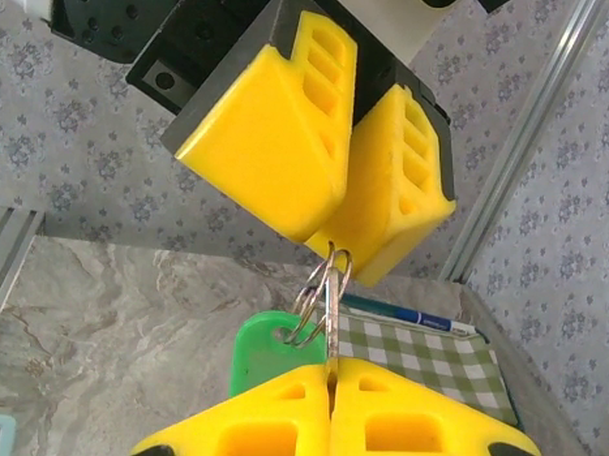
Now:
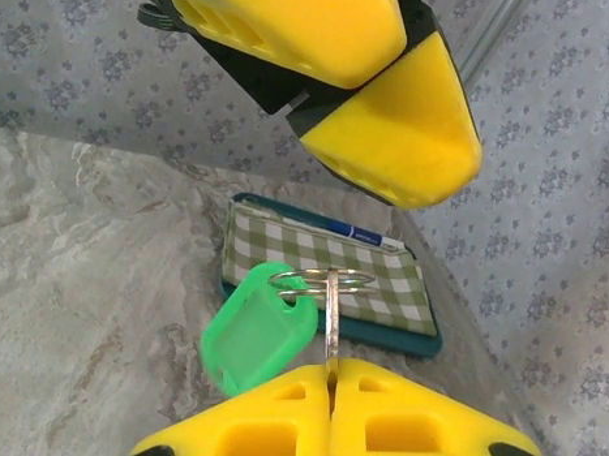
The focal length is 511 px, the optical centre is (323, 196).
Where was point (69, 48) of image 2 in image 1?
[150, 167]
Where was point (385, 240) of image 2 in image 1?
[454, 324]
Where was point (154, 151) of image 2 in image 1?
[226, 252]
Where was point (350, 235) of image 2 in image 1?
[418, 321]
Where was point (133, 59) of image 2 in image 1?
hidden
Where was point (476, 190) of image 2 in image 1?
[544, 267]
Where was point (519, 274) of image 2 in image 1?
[601, 353]
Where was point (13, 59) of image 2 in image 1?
[104, 181]
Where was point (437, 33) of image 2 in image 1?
moved
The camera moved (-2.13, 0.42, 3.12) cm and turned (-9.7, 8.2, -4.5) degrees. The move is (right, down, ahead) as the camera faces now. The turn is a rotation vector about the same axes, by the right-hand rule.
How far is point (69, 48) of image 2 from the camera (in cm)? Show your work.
In image 1: (150, 167)
Lens distortion: small
Corrected for the turn = (150, 167) rotated by (9.7, -8.2, 4.5) degrees = (64, 56)
Disparity in y = 56 - 48 = 8 px, too small to triangulate
Depth by eye ~ 66.7 cm
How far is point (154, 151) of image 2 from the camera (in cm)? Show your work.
In image 1: (226, 252)
Lens distortion: small
Corrected for the turn = (226, 252) rotated by (9.7, -8.2, 4.5) degrees = (147, 155)
Disparity in x = 147 - 154 = -7 px, too small to triangulate
Depth by eye ~ 80.7 cm
